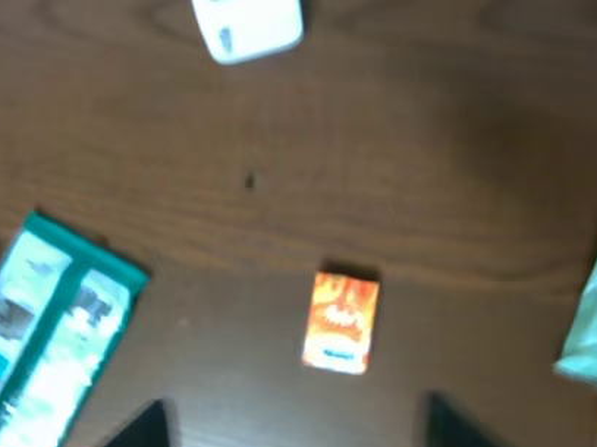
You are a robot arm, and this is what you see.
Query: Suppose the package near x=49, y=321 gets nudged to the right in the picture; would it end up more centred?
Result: Yes.
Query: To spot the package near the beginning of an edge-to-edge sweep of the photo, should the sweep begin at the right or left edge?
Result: Left.
